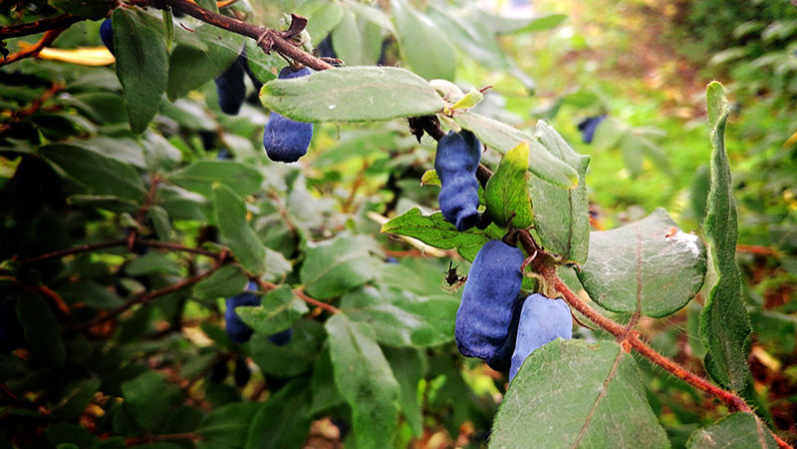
Going straight from the ripe blue fruit at (488, 300) to the yellow leaf at (79, 56) covers 13.9 cm.
distance from the green leaf at (727, 285) to the cluster of berries at (492, 273) is roughly 4.4 cm
The range from the camera to the green leaf at (727, 285) is 9.6 cm.
From point (471, 331) to point (672, 291) it is 4.0 cm.
The scene depth at point (672, 291) is 9.8 cm.
The z-distance from the camera to the yellow leaf at (79, 56) is 15.4 cm.
In this image, the depth of point (393, 301) is roughly 16.2 cm.
